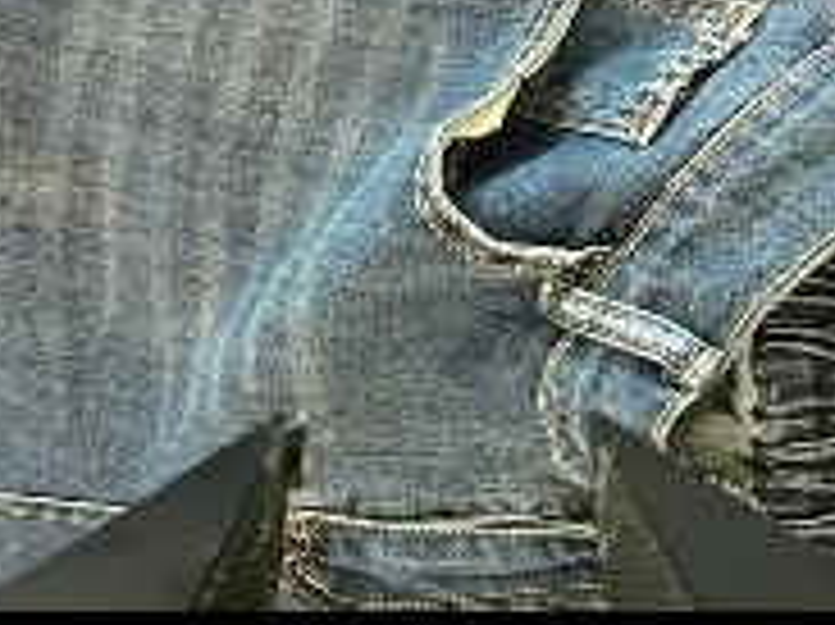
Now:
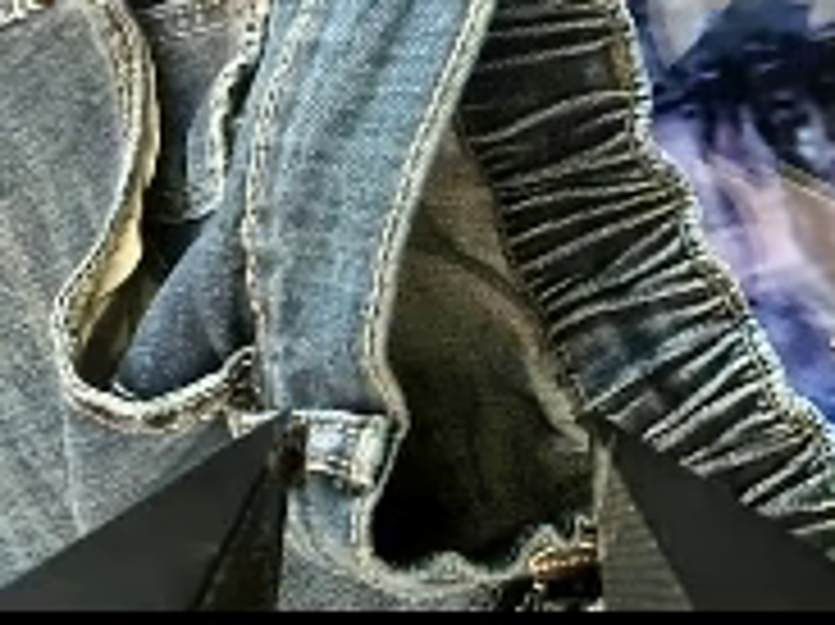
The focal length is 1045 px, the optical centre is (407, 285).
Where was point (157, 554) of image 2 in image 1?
on the gripper
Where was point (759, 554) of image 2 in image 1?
on the gripper
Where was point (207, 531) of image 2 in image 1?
on the gripper
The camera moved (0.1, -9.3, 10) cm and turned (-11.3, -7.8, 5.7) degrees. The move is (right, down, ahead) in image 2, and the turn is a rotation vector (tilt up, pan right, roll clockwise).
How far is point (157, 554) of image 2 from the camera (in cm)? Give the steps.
Match in image 1: it moves with the camera, so can't triangulate
Depth ≈ 13.6 cm
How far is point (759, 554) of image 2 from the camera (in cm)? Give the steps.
Match in image 1: it moves with the camera, so can't triangulate
Depth ≈ 13.6 cm
